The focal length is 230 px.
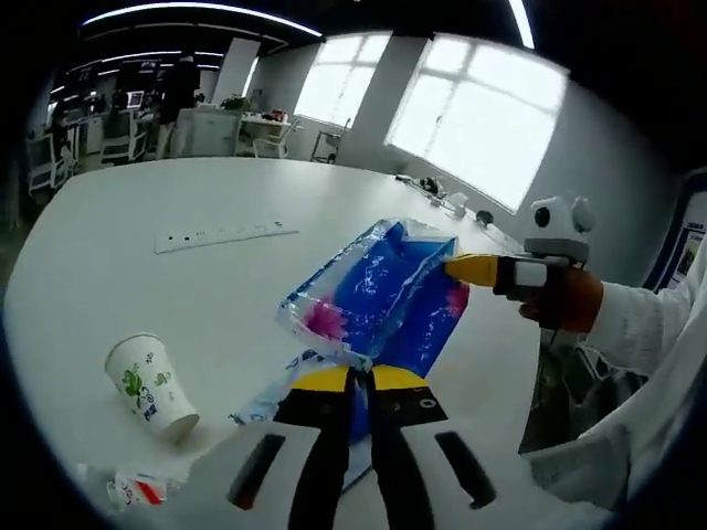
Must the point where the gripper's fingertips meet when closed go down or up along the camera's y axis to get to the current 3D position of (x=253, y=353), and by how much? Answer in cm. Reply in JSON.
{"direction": "down", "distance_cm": 5.1}

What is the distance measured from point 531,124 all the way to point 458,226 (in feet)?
5.562

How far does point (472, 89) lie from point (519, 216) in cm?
144.9

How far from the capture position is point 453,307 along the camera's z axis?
178mm

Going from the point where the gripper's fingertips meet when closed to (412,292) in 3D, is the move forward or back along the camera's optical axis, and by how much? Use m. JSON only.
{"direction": "forward", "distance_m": 0.031}

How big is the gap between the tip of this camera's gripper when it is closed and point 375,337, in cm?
1.4

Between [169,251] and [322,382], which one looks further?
[169,251]

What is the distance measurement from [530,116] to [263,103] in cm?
554.7

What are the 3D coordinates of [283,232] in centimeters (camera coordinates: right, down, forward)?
(-15.6, -6.1, 44.9)

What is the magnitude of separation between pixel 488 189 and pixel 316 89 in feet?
11.021

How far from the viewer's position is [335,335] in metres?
0.129

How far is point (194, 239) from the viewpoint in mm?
333

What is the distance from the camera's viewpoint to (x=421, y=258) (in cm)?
17.7

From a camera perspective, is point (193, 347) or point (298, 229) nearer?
point (193, 347)

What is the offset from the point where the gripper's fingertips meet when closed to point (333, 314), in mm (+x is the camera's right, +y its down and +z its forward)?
(-14, -20, 13)

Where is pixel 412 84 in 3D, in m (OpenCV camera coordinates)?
(0.631, -2.170, 2.176)

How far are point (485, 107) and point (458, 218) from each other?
1622 mm

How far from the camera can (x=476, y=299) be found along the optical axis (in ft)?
1.665

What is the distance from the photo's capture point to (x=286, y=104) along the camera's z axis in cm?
381.5

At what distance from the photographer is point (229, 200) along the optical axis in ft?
1.577

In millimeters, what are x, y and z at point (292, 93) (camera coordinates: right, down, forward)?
(-1391, -3438, 3663)

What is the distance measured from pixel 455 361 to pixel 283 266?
31.6 cm

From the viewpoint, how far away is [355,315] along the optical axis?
0.136m

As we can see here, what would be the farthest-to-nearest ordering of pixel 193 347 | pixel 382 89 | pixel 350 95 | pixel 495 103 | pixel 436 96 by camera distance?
pixel 350 95, pixel 382 89, pixel 436 96, pixel 495 103, pixel 193 347

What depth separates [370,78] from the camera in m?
2.550

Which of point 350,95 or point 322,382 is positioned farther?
point 350,95

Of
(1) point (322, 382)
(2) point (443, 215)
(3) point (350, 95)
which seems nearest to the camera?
(1) point (322, 382)
